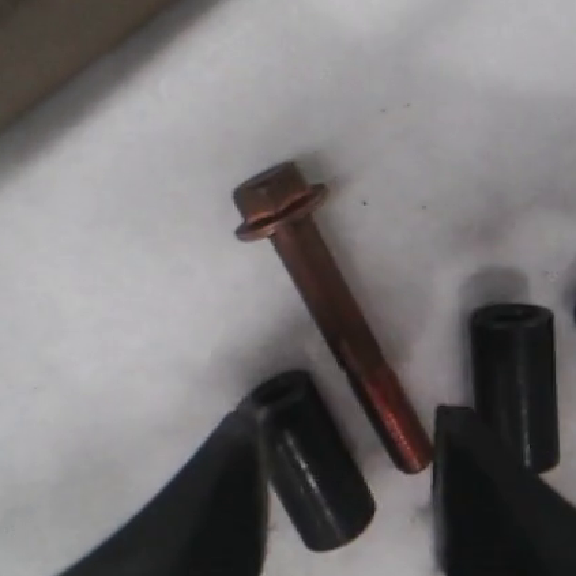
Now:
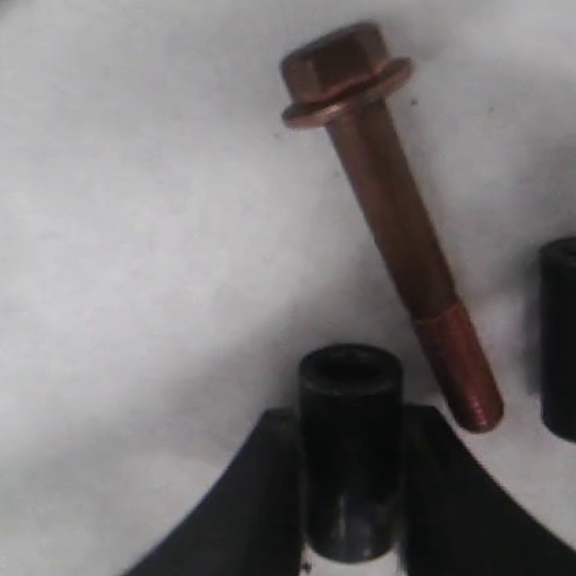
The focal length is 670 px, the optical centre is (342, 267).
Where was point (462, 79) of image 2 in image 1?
[399, 186]
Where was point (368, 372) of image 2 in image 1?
moved
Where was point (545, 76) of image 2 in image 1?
[463, 182]
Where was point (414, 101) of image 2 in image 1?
[364, 202]
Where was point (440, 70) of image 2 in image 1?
[382, 179]
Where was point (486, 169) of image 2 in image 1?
[423, 253]
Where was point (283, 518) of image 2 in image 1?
on the gripper
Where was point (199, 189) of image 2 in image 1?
[197, 274]
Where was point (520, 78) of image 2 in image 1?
[444, 184]
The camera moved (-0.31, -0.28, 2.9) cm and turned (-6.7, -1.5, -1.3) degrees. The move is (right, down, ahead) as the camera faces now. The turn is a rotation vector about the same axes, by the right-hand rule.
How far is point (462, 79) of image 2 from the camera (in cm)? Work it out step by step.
Same point in image 1: (399, 186)
Lens distortion: small
Without the rotation = (399, 186) rotated by (6.7, 1.5, 1.3) degrees = (421, 106)
Shift in x = 421 − 462 = -41 px
Pixels from centre = 421 − 342 = 79 px
Depth = (focal length × move right − pixels from centre × move ahead) / shift = (670 × (-0.31) − 79 × 2.9) / (-41) = (-207.7 − 229.1) / (-41) = -436.8 / (-41) = 10.7 cm
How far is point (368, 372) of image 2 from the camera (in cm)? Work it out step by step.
Same point in image 1: it moved, so can't triangulate
Depth ≈ 11.2 cm
